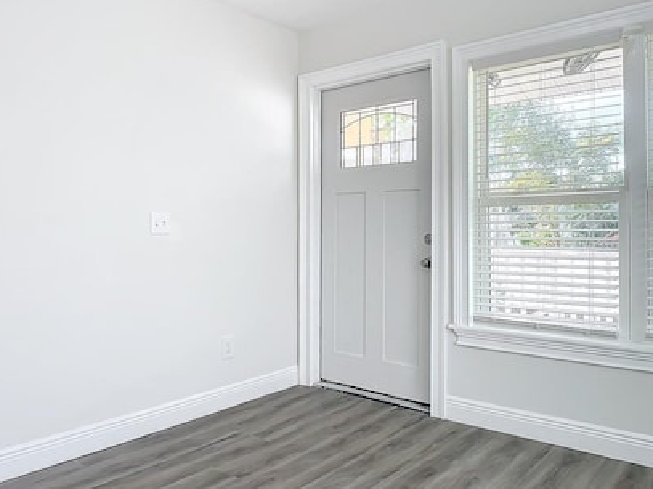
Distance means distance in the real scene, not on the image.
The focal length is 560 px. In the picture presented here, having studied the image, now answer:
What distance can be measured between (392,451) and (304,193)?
1.82m

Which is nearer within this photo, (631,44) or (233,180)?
(631,44)

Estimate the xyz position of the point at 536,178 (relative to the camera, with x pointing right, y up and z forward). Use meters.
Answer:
(1.09, 0.34, 2.96)

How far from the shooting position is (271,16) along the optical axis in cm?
362

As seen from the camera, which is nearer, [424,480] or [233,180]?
[424,480]

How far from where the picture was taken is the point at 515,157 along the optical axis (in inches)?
119

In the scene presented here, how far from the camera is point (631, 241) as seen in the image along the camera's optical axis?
267 centimetres

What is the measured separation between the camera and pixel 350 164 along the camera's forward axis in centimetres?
380

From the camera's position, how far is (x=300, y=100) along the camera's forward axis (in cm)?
390

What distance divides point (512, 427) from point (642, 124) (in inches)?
64.5

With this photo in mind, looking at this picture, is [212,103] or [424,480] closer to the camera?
[424,480]

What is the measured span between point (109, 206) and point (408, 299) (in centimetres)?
183

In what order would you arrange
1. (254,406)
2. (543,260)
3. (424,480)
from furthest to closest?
1. (254,406)
2. (543,260)
3. (424,480)

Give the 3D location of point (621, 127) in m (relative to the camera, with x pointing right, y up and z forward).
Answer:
(1.40, 0.56, 2.70)

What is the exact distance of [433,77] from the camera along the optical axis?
10.6 ft

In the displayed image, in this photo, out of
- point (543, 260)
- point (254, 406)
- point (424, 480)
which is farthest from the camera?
point (254, 406)

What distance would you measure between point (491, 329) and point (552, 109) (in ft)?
3.91

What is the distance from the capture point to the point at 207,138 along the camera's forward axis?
332 centimetres

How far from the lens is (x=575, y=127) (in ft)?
9.32

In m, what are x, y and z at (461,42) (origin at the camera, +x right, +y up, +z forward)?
(0.75, 1.13, 3.16)

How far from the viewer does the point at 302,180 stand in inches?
153

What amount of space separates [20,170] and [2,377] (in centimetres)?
92

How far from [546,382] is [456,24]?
2.00m
